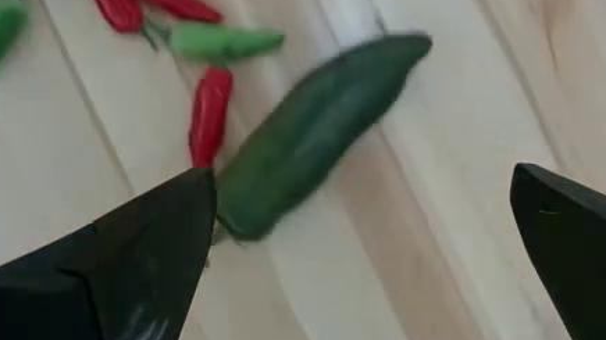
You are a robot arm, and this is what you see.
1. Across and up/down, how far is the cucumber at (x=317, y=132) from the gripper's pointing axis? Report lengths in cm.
Move the gripper 1.4cm left and 2.4cm down.
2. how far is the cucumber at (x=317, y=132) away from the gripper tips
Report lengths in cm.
About 9.2cm from the cucumber at (x=317, y=132).
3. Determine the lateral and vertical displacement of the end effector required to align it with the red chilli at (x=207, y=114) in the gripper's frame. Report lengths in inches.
Move 2.6in left and 0.8in down.
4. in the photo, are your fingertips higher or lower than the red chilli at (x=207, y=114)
The fingertips are lower in the photo.
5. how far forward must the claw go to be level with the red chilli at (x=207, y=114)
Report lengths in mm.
Close to 103mm.
